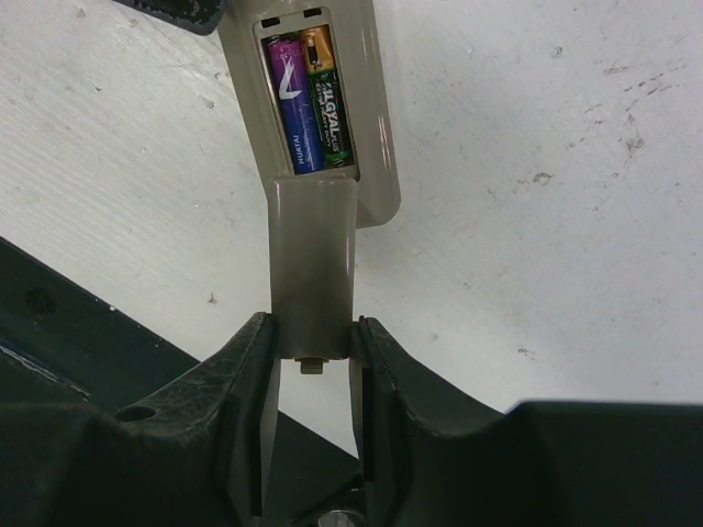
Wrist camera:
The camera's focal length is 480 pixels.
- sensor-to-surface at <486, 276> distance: 21 cm
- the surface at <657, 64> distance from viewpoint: 17 cm
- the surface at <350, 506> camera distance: 31 cm
